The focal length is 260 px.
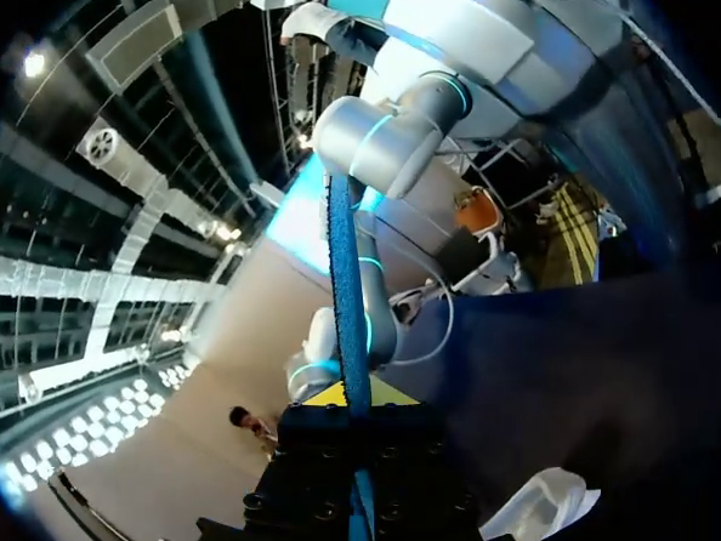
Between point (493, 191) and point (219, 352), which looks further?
point (219, 352)

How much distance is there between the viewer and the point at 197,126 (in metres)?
3.824

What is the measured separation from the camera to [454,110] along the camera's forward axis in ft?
1.288

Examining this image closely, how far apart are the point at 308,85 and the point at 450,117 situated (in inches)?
288.85

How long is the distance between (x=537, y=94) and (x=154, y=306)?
724.9cm

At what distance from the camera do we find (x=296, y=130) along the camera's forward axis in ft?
22.832

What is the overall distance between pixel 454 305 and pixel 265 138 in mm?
7004

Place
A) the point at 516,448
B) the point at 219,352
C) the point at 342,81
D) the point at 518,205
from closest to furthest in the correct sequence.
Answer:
the point at 516,448
the point at 518,205
the point at 219,352
the point at 342,81

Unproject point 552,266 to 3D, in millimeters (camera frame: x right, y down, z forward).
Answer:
(1298, -40, 1384)

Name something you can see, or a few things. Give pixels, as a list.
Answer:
- insole [345, 274]

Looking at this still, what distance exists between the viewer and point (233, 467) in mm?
1588

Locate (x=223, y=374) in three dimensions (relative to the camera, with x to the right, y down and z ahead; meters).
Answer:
(-1.410, 1.051, 2.216)

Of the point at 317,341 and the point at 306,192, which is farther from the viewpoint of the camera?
the point at 306,192

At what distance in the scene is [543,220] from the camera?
5.724 feet

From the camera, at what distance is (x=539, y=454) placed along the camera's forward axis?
0.783ft

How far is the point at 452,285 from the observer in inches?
65.21

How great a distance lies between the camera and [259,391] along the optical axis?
222.1cm

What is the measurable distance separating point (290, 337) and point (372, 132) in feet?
7.276
